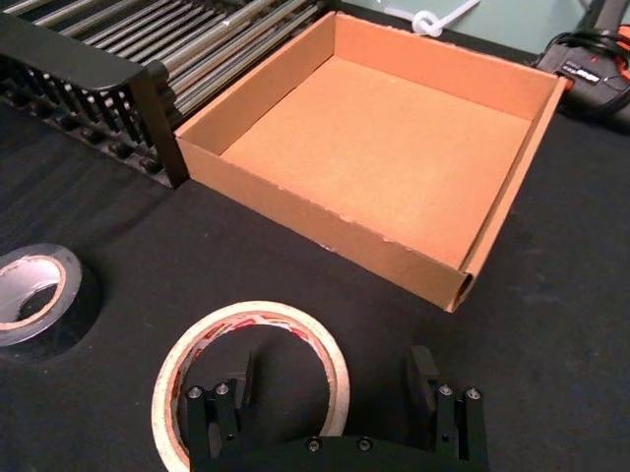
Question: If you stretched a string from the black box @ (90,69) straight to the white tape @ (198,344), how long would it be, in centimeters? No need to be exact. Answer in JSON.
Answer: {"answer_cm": 16}

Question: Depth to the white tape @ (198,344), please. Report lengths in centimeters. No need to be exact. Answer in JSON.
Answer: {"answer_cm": 20}

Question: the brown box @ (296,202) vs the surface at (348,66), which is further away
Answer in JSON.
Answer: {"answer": "surface at (348,66)"}

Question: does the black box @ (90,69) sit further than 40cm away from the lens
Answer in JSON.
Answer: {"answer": false}

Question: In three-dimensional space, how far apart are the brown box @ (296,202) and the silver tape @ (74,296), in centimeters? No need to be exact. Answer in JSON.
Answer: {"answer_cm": 13}

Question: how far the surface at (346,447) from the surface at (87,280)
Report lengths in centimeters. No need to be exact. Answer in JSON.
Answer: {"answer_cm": 17}

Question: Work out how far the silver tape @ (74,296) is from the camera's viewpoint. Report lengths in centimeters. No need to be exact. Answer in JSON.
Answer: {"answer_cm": 20}

